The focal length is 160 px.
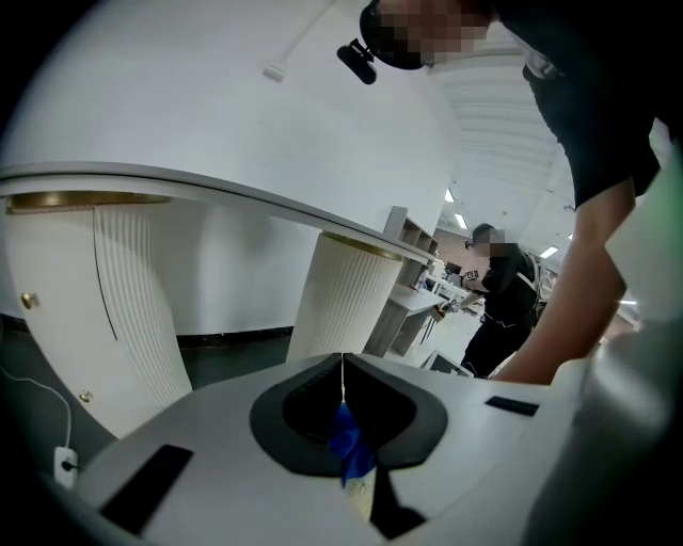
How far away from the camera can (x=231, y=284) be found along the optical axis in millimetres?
669

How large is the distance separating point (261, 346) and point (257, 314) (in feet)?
0.693

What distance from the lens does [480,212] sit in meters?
3.027

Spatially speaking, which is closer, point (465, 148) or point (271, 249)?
point (271, 249)

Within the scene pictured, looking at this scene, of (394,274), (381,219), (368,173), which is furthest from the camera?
(381,219)

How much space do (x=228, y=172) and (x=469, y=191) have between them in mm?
3886

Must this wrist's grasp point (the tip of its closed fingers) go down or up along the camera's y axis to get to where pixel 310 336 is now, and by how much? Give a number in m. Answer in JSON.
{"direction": "down", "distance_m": 0.143}

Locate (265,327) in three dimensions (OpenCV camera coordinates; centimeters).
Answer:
(-44.2, 31.0, 87.7)

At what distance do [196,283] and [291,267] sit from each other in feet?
1.515

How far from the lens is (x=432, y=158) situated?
118.1 centimetres

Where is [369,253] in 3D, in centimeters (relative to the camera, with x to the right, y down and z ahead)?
(7.4, -5.6, 39.9)

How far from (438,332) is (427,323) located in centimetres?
115.1

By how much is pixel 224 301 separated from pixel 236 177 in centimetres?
55.6

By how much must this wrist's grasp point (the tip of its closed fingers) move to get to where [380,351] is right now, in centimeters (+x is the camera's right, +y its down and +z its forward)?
(30.4, 53.8, 105.5)

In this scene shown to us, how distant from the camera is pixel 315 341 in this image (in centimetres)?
49.1

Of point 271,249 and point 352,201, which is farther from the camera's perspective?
point 352,201

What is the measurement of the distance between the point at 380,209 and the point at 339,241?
2.559 ft

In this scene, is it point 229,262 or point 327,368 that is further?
point 229,262

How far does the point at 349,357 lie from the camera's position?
9.8cm

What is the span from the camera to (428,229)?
1593 millimetres

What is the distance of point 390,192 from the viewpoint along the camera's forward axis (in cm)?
103.0

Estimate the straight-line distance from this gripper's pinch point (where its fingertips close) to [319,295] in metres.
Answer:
0.356

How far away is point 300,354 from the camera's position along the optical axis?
528 millimetres

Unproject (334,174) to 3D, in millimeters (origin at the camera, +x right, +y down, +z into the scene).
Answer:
(-29, -521, 748)

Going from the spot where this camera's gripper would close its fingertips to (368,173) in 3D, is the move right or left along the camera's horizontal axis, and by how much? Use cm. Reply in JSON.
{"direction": "right", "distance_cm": 16.3}

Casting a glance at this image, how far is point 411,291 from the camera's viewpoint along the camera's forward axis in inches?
57.45

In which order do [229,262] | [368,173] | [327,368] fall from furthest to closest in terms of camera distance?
[368,173]
[229,262]
[327,368]
